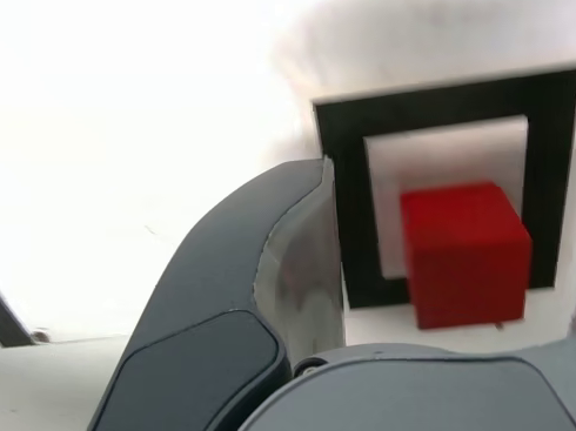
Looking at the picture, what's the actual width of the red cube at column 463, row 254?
0.043 meters
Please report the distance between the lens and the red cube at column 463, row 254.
0.158 meters
